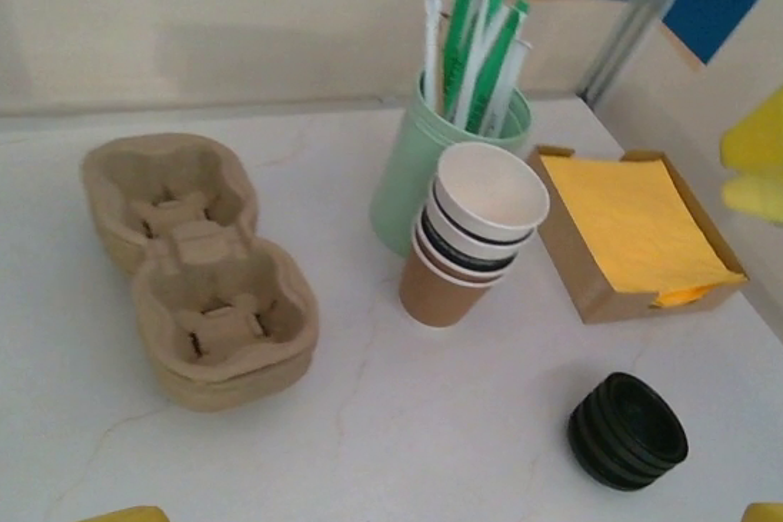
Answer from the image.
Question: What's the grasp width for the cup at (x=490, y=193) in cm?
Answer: 8.8

